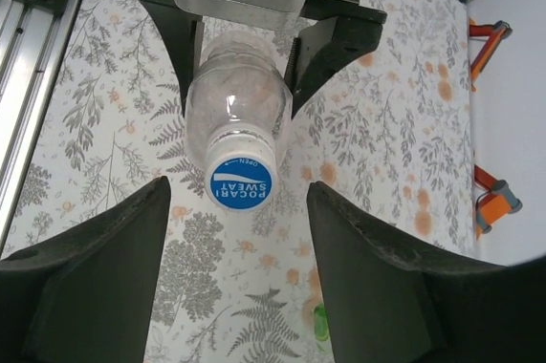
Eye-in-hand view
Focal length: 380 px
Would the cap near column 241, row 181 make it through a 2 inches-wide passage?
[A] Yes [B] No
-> A
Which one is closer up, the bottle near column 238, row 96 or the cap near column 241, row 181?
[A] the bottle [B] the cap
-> B
